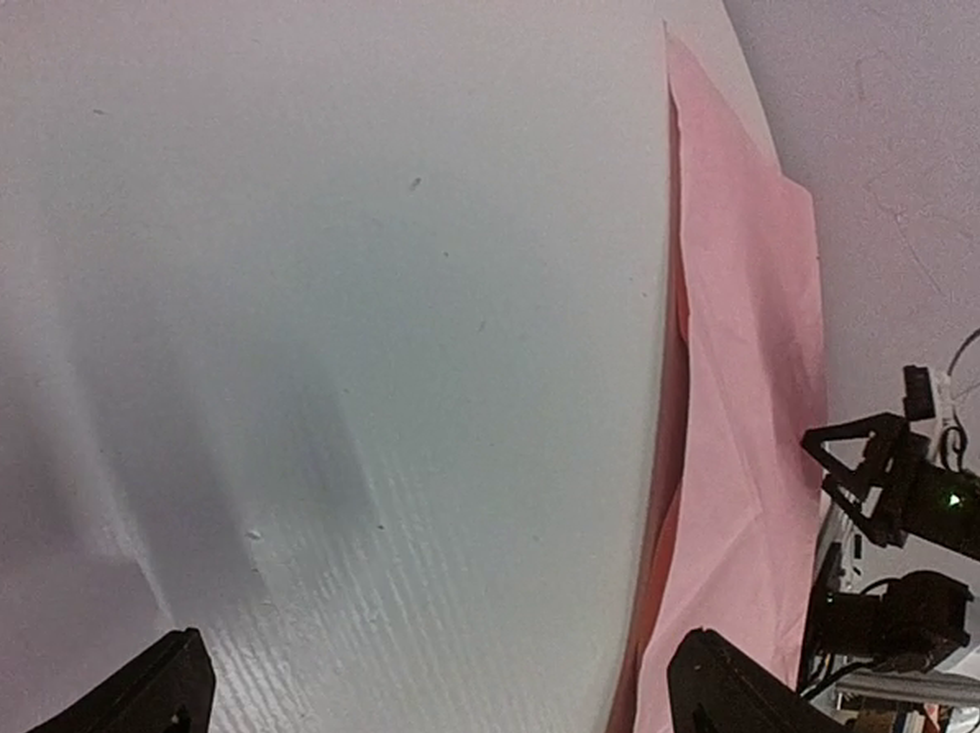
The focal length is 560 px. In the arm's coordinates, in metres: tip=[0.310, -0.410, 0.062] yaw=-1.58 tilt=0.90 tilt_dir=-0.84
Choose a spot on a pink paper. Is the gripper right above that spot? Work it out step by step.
Pink paper: at (747, 520)
Where the gripper would land: (305, 602)
Error right in the picture ≈ 0.296 m
Error up in the picture ≈ -0.011 m, after correcting for the viewing angle (in raw pixels, the point is above the landing spot)
Picture right, in the arm's axes = (cos(yaw), sin(yaw)) = (cos(-1.58), sin(-1.58)) = (-0.009, -1.000)
Picture up, in the arm's axes = (-sin(yaw), cos(yaw)) = (1.000, -0.009)
Move = error right × picture right + error up × picture up = 0.296 × (-0.009, -1.000) + (-0.011) × (1.000, -0.009) = (-0.014, -0.296) m
Goal = tip + move = (0.310, -0.410) + (-0.014, -0.296) = (0.296, -0.706) m
Distance to move = √((-0.014)² + (-0.296)²) = 0.296 m
Lined up (within 0.02 m)? 0.296 ≥ 0.02, so no
